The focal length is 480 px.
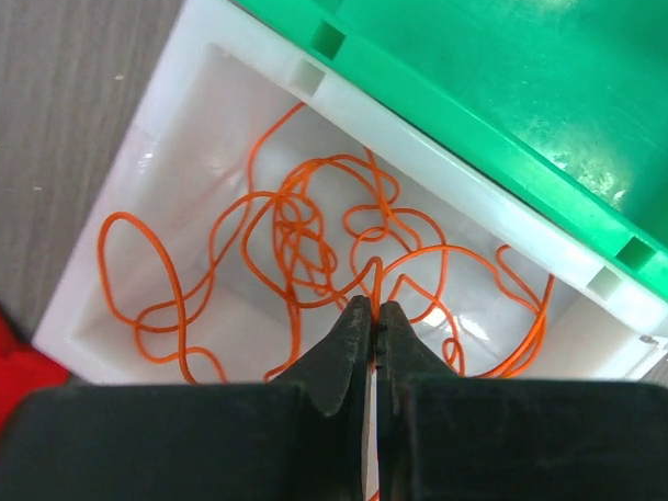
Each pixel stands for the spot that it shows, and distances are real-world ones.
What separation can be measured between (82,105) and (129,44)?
0.118ft

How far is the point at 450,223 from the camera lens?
0.622ft

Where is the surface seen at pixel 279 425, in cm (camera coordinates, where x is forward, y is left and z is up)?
(3.5, 0.4, -1.3)

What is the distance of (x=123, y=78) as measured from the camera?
209 millimetres

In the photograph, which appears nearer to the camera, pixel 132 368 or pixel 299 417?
pixel 299 417

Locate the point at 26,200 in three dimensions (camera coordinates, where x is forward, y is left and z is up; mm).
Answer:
(237, 145, 24)

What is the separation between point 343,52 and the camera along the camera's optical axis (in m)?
0.111

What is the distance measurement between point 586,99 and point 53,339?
0.652 ft

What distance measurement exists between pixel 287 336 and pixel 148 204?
0.104 m

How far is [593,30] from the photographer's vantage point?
161 mm

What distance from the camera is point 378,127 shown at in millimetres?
114

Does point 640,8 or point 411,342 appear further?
point 640,8

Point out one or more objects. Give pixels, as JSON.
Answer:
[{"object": "orange cables", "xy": [292, 230]}]

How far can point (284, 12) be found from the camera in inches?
4.38

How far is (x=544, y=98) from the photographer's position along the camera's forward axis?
6.71 inches

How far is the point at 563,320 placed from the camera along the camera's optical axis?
0.184 metres

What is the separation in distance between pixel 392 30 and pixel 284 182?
7.4cm

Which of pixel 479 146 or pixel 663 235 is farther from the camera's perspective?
pixel 663 235
